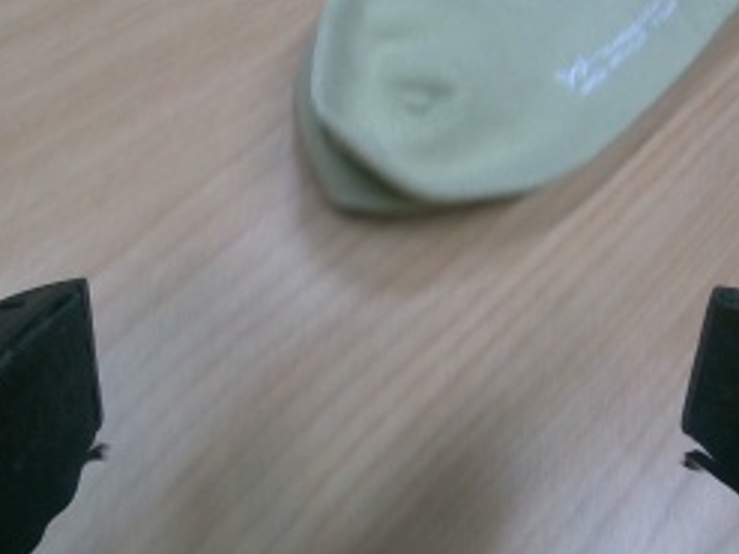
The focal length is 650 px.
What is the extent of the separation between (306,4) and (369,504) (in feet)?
0.438

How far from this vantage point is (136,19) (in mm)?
172

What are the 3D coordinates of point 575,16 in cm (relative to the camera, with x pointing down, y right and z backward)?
(-6.9, 5.4, -17.6)

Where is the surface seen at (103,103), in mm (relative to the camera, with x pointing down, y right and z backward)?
(-43, -66, -158)

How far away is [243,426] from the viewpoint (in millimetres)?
128

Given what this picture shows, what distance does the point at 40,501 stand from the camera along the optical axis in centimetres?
7.5

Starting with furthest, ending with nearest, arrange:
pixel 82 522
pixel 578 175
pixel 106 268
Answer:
pixel 578 175, pixel 106 268, pixel 82 522

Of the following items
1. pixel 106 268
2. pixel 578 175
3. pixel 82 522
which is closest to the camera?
pixel 82 522

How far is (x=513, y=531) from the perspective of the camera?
12.5 centimetres

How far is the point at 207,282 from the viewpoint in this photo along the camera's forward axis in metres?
0.140

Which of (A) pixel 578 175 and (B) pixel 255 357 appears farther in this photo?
(A) pixel 578 175

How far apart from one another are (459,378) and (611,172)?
70 millimetres

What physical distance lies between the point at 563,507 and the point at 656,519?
1.9 centimetres

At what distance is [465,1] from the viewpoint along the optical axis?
0.173 metres

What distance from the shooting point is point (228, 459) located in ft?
0.408

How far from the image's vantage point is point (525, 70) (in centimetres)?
17.1

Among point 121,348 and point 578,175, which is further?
point 578,175

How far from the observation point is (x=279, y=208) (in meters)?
0.151

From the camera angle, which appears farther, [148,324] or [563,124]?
[563,124]

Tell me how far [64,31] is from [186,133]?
0.047 meters

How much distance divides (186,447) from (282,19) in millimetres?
117

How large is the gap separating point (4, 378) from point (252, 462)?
65 mm

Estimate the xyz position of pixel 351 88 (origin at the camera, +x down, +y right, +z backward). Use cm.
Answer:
(-4.6, -0.5, -15.8)
